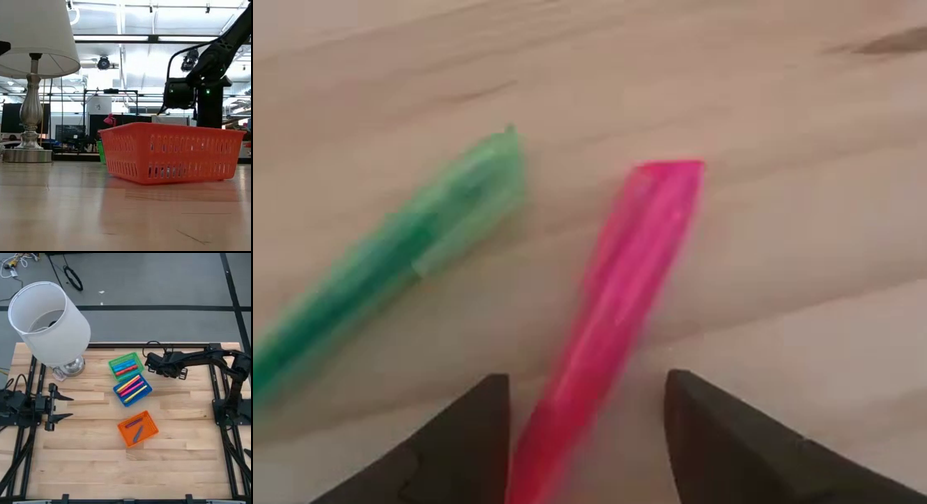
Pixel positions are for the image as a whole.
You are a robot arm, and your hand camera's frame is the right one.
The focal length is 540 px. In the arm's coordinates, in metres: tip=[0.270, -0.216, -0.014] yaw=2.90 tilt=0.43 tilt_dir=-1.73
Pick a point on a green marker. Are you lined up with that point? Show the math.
Green marker: at (370, 283)
Spot straight below the gripper: (595, 394)
Offset right in the picture: about -0.046 m
Offset up in the picture: about 0.023 m
Picture right, in the arm's axes = (cos(yaw), sin(yaw)) = (cos(2.90), sin(2.90)) = (-0.971, 0.239)
Picture up, in the arm's axes = (-sin(yaw), cos(yaw)) = (-0.239, -0.971)
Move = offset right * picture right + offset up * picture up = -0.046 * (-0.971, 0.239) + 0.023 * (-0.239, -0.971) = (0.039, -0.033) m
New position = tip + move = (0.270, -0.216) + (0.039, -0.033) = (0.309, -0.249) m
Length of the move = sqrt(0.039^2 + (-0.033)^2) = 0.051 m
Lined up (within 0.02 m)? 0.051 >= 0.02, so no
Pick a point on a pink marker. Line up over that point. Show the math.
Pink marker: at (611, 308)
Spot straight below the gripper: (595, 394)
Offset right in the picture: about 0.003 m
Offset up in the picture: about 0.017 m
Picture right, in the arm's axes = (cos(yaw), sin(yaw)) = (cos(2.90), sin(2.90)) = (-0.971, 0.239)
Picture up, in the arm's axes = (-sin(yaw), cos(yaw)) = (-0.239, -0.971)
Move = offset right * picture right + offset up * picture up = 0.003 * (-0.971, 0.239) + 0.017 * (-0.239, -0.971) = (-0.007, -0.016) m
New position = tip + move = (0.270, -0.216) + (-0.007, -0.016) = (0.263, -0.232) m
Length of the move = sqrt((-0.007)^2 + (-0.016)^2) = 0.017 m
Already lined up (within 0.02 m)? 0.017 < 0.02, so yes
